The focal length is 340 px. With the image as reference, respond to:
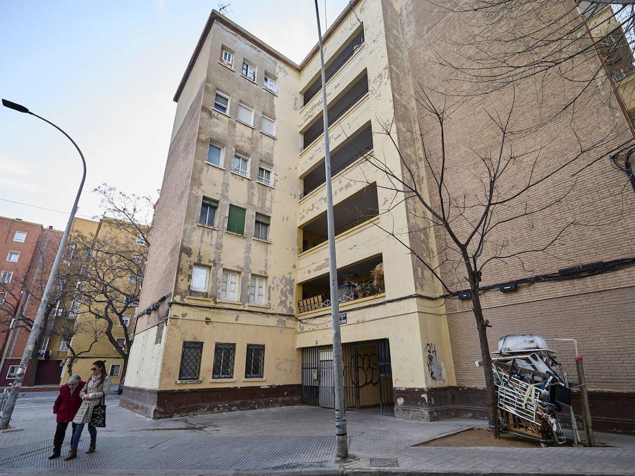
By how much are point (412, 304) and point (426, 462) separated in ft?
19.5

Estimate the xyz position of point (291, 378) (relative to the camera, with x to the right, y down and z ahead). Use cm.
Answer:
(-113, 618, 1513)

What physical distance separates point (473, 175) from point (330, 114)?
9721 millimetres

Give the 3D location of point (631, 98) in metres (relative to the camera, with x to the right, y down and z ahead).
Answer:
(9.00, -3.99, 9.62)

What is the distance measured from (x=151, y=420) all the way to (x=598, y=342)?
13193 mm

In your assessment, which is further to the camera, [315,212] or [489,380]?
[315,212]

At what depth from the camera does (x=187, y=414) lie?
1212cm

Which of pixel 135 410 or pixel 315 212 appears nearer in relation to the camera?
pixel 135 410

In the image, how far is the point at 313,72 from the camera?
2126cm

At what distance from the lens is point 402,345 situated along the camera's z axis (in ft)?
36.8

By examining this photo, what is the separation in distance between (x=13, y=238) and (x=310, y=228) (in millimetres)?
36608

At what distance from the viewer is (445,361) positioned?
36.9ft

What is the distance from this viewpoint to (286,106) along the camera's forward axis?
2079 cm

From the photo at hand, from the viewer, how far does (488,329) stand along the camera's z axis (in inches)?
422

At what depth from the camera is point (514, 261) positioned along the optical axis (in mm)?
10569

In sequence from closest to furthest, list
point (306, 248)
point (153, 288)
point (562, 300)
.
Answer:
point (562, 300) < point (153, 288) < point (306, 248)

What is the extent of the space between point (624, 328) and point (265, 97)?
1879cm

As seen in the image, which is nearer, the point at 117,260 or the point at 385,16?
the point at 385,16

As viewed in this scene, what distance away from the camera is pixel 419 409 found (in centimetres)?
1021

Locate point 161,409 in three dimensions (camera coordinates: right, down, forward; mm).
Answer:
(-5270, 5791, 11729)

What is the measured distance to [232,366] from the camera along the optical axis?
44.9 feet

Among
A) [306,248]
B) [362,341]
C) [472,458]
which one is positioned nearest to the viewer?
[472,458]

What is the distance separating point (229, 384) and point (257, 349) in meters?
1.78
